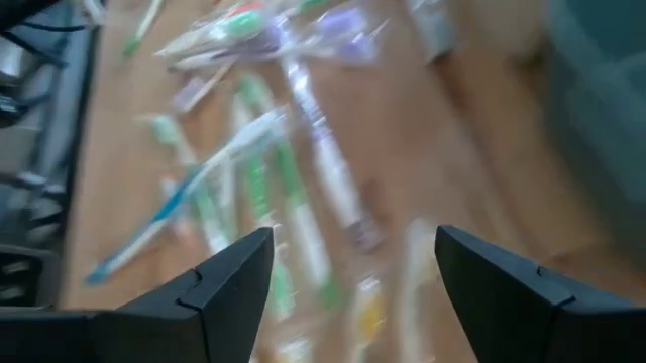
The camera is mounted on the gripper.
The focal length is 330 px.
Query: How far from the camera would you say the spot at (611, 97) is? In millimetres, please. A rough figure will do. Leave out the unit.
Result: 172
Query: How far from the camera would you say the spot at (516, 312) is? In millimetres, please. A rough figure will do. Leave out the unit.
Result: 68
Query: How far from the camera would you say the spot at (81, 98) is? In millimetres, please. A rough figure will do. Leave out the unit.
Result: 343
Query: How far from the camera would you say the spot at (609, 298) is? In millimetres, please. A rough figure will do. Leave out the unit.
Result: 60
